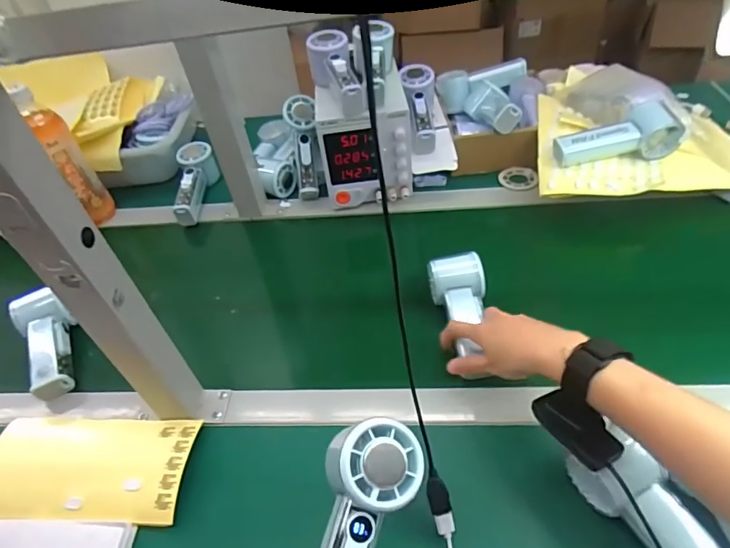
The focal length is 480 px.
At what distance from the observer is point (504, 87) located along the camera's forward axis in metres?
0.836

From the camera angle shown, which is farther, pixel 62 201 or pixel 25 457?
pixel 25 457

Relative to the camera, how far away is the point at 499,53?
2.570 metres

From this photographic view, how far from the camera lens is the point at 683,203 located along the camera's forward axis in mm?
697

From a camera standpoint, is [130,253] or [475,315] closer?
[475,315]

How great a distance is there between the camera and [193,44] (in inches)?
22.48

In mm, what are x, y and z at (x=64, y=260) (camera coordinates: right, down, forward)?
(-214, -10, 342)

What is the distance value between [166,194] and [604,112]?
766 millimetres

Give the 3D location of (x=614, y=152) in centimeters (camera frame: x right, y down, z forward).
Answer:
(33.4, -16.3, 64.2)

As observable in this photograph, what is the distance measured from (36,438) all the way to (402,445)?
0.415 m

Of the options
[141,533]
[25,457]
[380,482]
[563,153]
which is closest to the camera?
[380,482]

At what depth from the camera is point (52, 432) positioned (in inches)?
20.04

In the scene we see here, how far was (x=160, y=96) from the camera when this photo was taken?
0.902 metres

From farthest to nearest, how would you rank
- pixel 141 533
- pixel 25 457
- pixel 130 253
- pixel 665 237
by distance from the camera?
pixel 130 253 → pixel 665 237 → pixel 25 457 → pixel 141 533

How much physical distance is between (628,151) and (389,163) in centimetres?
32.0

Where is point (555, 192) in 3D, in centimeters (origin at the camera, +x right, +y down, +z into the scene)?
(25.2, -10.9, 63.7)

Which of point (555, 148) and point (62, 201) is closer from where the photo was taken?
point (62, 201)

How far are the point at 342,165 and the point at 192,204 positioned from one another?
256 mm

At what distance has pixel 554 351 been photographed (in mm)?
383

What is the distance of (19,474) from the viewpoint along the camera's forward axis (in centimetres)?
47.9

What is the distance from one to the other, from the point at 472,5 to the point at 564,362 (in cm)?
252.8

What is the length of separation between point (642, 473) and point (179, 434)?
427mm

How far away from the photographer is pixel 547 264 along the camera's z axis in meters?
0.805
